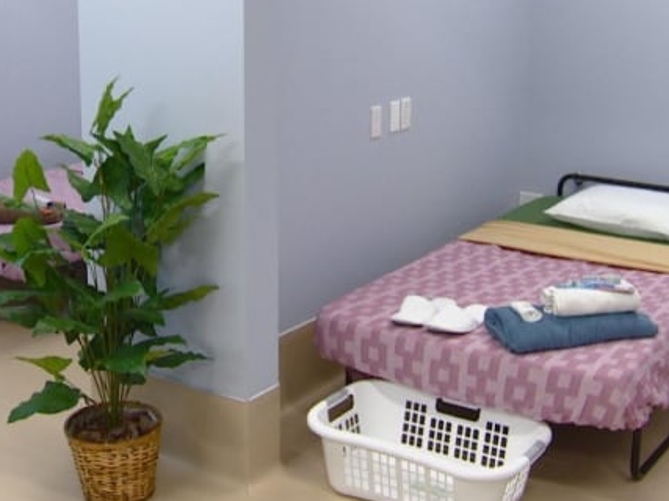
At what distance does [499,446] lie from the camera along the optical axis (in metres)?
3.28

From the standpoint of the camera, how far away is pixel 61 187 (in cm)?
498

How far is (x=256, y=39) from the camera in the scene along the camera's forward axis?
3.02 m

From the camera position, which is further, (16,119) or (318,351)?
(16,119)

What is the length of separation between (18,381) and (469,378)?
1739mm

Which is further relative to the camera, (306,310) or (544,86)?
(544,86)

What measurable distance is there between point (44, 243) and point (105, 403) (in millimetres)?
514

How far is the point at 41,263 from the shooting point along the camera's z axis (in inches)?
115

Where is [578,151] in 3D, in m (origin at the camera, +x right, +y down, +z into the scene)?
(1.11, -0.45, 5.09)

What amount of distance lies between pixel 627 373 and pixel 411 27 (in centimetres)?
167

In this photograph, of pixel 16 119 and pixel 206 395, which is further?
pixel 16 119

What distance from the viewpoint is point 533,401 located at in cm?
313

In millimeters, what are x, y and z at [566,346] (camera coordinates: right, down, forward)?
(664, 276, 3236)

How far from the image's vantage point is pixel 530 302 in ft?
11.9

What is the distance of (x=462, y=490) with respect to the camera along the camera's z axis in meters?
2.92

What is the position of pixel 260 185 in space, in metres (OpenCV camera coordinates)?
(-0.21, -0.18, 3.14)

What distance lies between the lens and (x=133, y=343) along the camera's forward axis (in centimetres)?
334

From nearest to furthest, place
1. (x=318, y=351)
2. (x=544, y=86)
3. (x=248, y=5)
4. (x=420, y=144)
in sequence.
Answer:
(x=248, y=5) < (x=318, y=351) < (x=420, y=144) < (x=544, y=86)

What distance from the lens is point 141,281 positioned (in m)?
3.12

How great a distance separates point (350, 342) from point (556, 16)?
2.28 m

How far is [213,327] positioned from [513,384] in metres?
0.87

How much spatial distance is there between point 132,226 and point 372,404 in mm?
920

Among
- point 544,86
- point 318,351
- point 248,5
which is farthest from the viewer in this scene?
point 544,86
